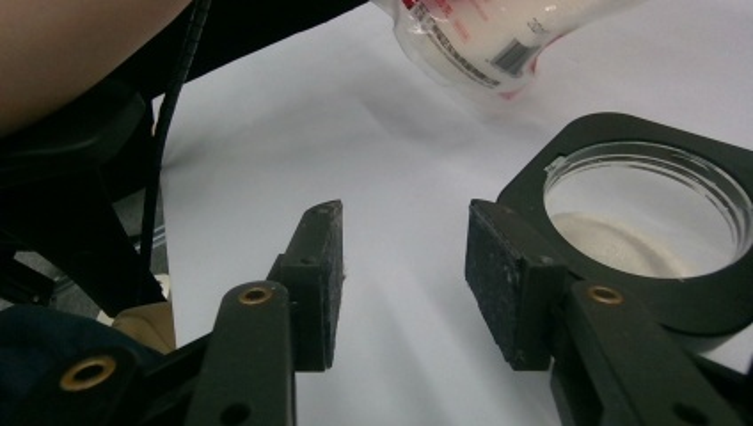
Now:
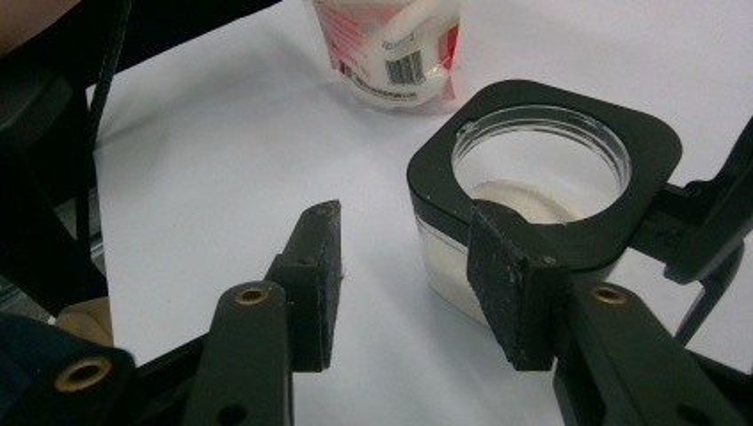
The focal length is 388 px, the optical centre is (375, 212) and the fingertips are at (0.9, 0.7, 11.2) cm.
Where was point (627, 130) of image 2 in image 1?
[745, 173]
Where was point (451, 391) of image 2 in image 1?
out of view
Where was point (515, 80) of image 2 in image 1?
[611, 114]
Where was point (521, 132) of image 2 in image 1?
[614, 168]
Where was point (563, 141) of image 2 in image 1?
[662, 180]
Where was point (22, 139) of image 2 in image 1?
[102, 154]
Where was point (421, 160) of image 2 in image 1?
[509, 196]
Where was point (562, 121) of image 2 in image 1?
[662, 159]
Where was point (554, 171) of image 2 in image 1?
[647, 210]
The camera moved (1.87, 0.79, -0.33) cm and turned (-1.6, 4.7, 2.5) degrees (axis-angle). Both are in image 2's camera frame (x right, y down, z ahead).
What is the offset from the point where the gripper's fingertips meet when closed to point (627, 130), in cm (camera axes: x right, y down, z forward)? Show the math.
In image 1: (745, 173)
Lens distortion: small
Corrected for the turn = (745, 173) rotated by (1.6, -4.7, -2.5) degrees = (688, 151)
Disparity in x = 688 − 627 = 61 px
Pixels from centre = 688 − 375 = 313 px
Depth = (focal length × move right − pixels from centre × move ahead) ÷ disparity = (388 × 1.87 − 313 × (-0.33)) ÷ 61 = (725.56 − (-103.29)) ÷ 61 = 828.85 ÷ 61 = 13.6 cm
Right of the camera = (x − centre x) × depth ÷ focal length = (627 − 375) × 13.6 ÷ 388 = 8.8 cm
Down from the camera = (y − centre y) × depth ÷ focal length = (130 − 212) × 13.6 ÷ 388 = -2.9 cm
Offset = (right, down, depth) − fingertips = (8.8, -2.9, 13.6) − (0.9, 0.7, 11.2) = (7.9, -3.6, 2.4) cm
Between the fingers? no
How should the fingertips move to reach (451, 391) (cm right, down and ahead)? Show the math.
In image 1: out of view, so can't triangulate
Depth ≈ 16.8 cm
Right of the camera = (x − centre x) × depth ÷ focal length = (451 − 375) × 16.8 ÷ 388 = 3.3 cm
Down from the camera = (y − centre y) × depth ÷ focal length = (391 − 212) × 16.8 ÷ 388 = 7.8 cm
Offset = (right, down, depth) − fingertips = (3.3, 7.8, 16.8) − (0.9, 0.7, 11.2) = (2.4, 7.1, 5.6) cm
Between the fingers? no
